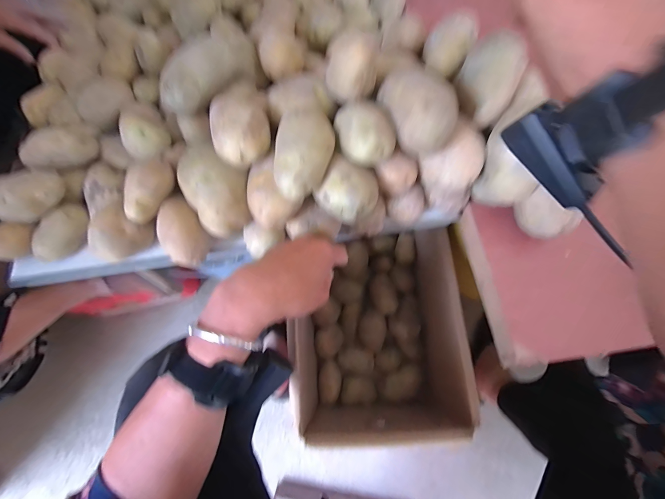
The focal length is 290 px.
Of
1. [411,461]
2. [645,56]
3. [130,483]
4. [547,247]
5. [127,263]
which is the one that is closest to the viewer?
[645,56]

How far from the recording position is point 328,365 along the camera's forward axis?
66.3 centimetres

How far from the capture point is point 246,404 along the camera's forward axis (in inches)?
10.13

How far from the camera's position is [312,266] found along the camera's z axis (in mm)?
263

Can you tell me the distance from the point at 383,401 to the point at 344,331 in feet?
0.55

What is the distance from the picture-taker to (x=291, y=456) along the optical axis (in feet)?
2.16

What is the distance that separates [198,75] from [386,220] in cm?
45.4

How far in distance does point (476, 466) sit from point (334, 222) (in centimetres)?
64.7

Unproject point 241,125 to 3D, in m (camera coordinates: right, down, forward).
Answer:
(-0.084, -0.115, 0.273)

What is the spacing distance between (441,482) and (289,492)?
0.32 meters

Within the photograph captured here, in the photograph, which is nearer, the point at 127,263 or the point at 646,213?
the point at 646,213

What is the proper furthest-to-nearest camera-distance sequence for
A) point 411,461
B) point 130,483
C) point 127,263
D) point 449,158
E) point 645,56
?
point 411,461 → point 127,263 → point 449,158 → point 130,483 → point 645,56

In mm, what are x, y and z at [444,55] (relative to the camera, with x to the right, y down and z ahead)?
(118, -204, 311)

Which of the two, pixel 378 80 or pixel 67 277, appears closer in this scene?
pixel 378 80

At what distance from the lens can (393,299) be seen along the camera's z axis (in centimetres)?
64.4

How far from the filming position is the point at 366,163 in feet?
0.93

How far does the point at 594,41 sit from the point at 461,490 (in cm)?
78.1

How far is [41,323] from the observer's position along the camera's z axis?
1.491ft

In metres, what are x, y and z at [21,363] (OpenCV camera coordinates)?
(-0.507, 0.186, 0.480)

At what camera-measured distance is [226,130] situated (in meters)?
0.28

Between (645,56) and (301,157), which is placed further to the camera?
(301,157)

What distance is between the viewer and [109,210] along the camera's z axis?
339 mm

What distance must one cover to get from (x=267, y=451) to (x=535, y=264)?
64.9 centimetres
